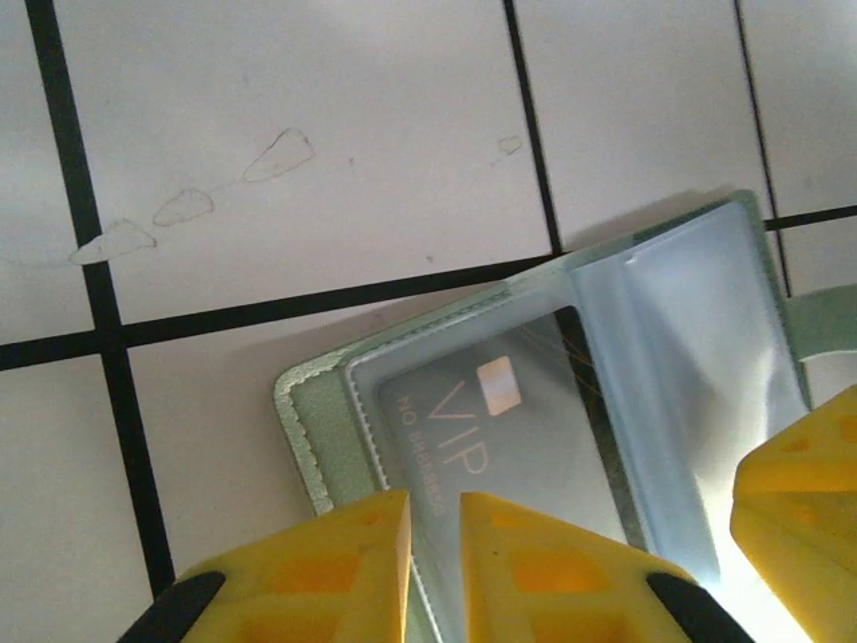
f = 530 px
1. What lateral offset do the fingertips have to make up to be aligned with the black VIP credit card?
1.5 cm right.
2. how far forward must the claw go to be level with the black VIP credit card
2.3 cm.
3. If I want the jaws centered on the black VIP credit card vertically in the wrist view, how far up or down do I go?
0.4 cm up.
